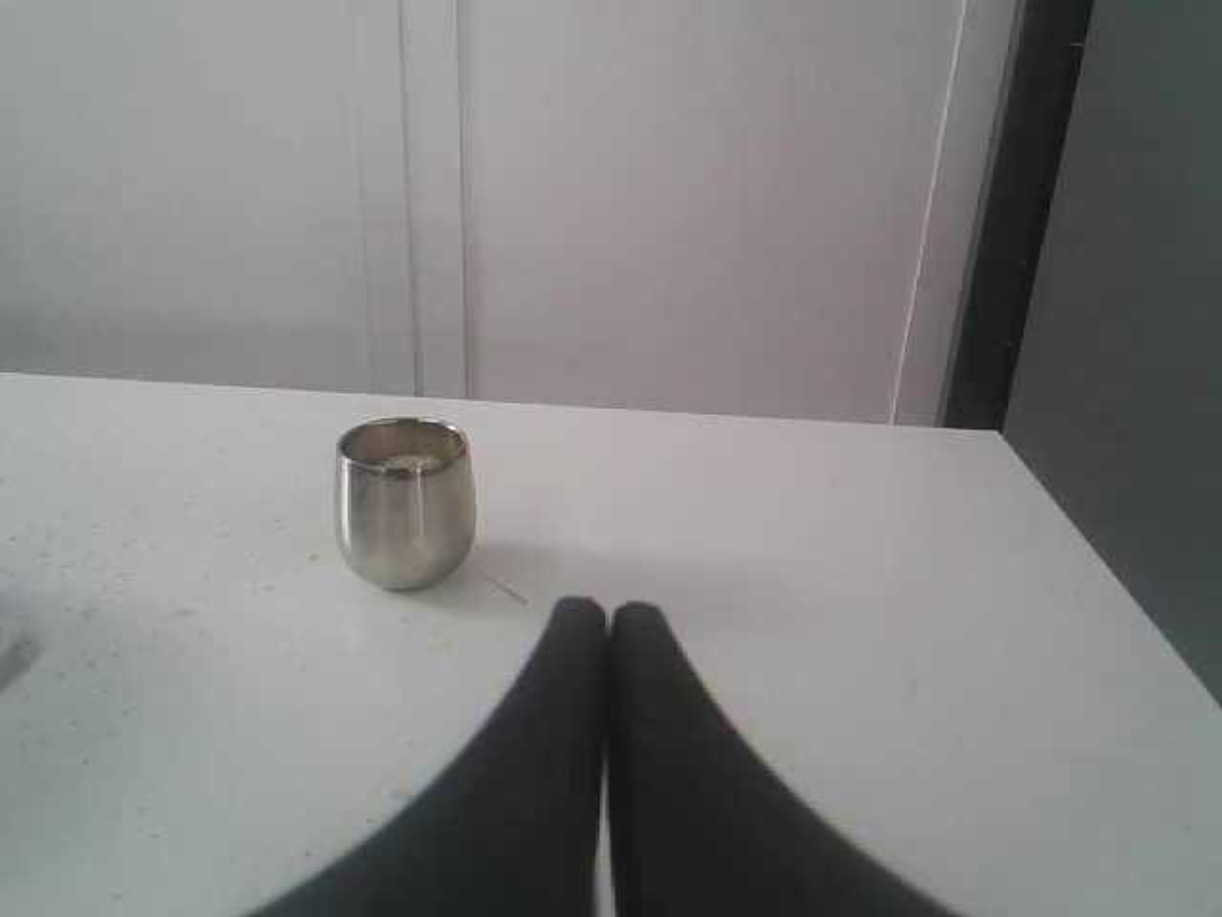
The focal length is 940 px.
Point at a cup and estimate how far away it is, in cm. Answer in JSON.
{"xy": [405, 499], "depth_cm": 49.3}
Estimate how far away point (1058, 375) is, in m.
0.751
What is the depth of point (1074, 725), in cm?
44.0
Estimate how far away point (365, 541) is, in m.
0.506
